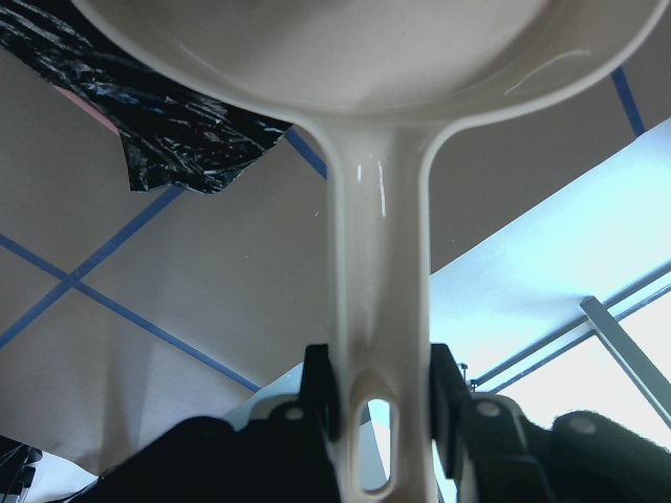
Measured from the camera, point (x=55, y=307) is 18 inches away.
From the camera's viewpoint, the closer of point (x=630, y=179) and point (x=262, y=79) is point (x=262, y=79).
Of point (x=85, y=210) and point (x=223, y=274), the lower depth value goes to point (x=85, y=210).
